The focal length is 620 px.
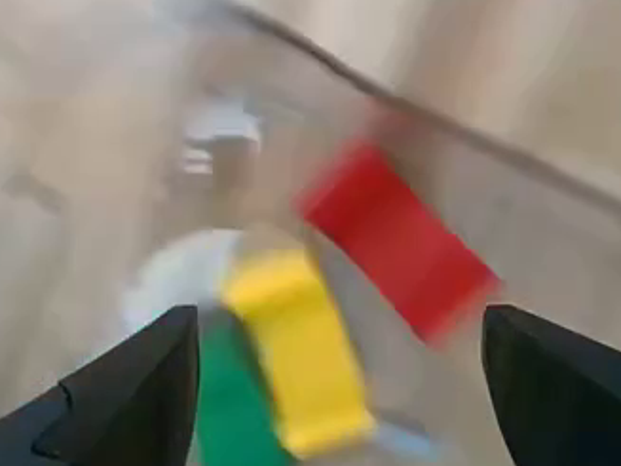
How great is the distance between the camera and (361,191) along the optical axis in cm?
20.9

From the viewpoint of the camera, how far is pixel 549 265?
22.6 centimetres

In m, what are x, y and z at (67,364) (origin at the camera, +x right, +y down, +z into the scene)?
(-0.090, 0.048, 0.223)

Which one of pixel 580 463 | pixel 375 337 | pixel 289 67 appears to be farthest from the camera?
pixel 375 337

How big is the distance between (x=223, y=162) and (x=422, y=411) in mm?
119

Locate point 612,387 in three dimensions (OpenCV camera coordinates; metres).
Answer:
(0.036, 0.018, 0.074)

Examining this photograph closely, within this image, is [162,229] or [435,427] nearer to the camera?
[162,229]

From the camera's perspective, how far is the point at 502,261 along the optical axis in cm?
22.4

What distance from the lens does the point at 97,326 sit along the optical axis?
0.720 ft

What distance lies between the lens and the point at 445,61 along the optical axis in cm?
20.8

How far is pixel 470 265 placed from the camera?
21.5cm

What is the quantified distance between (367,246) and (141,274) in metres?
0.08

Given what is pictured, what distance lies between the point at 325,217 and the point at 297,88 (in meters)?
0.04

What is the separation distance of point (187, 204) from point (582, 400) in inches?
6.18

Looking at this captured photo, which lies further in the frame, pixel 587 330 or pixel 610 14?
pixel 587 330

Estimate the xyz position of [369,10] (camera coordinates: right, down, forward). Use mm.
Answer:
(19, -73, 202)

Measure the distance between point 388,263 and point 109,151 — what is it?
0.336ft

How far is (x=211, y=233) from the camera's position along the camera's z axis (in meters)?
0.21

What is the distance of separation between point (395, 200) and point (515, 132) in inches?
1.89

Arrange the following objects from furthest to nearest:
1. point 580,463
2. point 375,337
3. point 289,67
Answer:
point 375,337
point 289,67
point 580,463

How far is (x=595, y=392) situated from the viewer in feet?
0.24

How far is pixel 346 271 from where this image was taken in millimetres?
220
